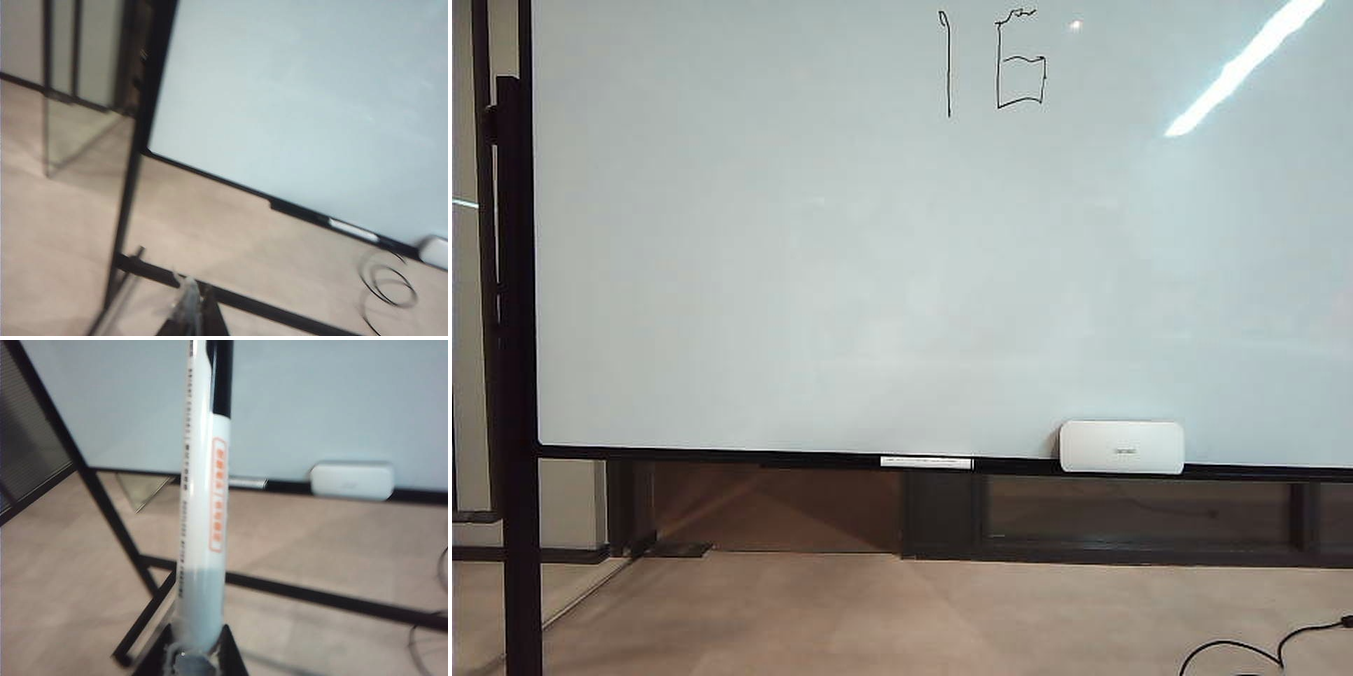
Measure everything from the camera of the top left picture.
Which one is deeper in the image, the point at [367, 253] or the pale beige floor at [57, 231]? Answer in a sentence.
The point at [367, 253] is the more distant one.
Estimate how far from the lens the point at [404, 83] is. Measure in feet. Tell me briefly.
Looks like 1.8 feet.
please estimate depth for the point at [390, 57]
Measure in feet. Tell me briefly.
Estimated at 1.7 feet.
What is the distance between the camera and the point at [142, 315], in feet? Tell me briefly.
Close to 3.7 feet.
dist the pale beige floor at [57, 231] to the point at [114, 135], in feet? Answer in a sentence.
That's roughly 2.8 feet.
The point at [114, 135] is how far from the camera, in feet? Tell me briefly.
About 6.7 feet.
